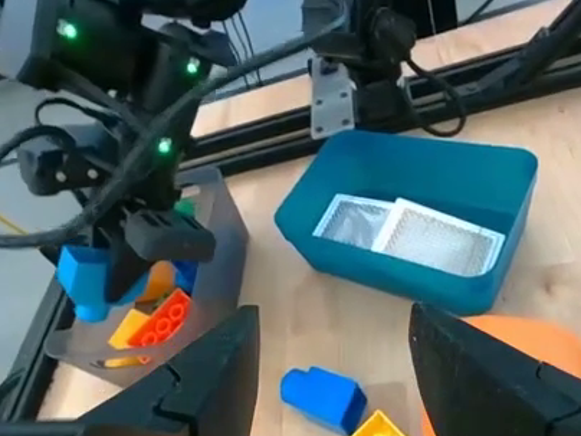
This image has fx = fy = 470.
Input: i need the depth for point (462, 363)
Output: 0.078 m
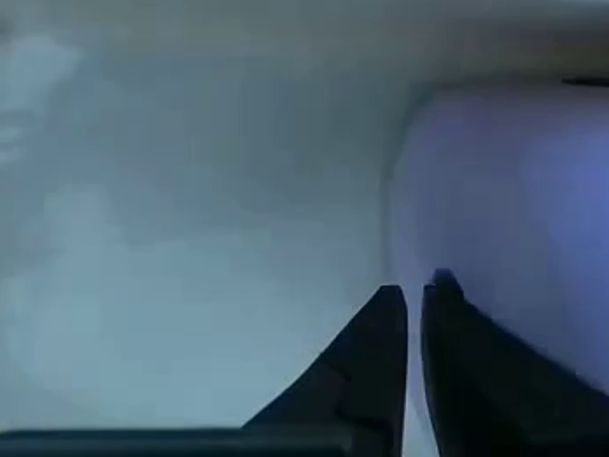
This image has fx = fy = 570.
Input: i need the depth for point (184, 368)
Output: 0.148 m
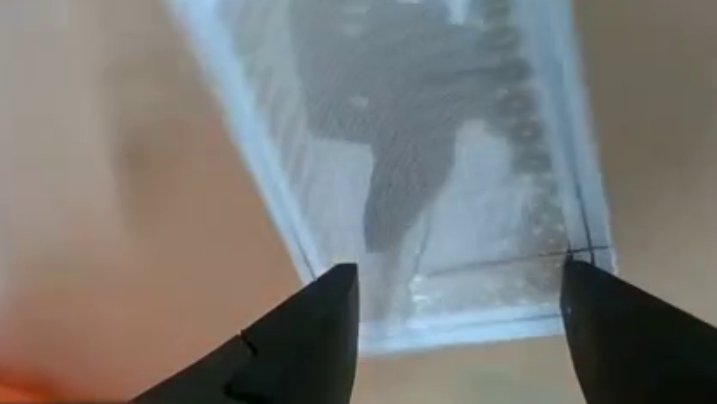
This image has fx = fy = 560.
Input: i need the depth for point (584, 378)
Output: 0.094 m
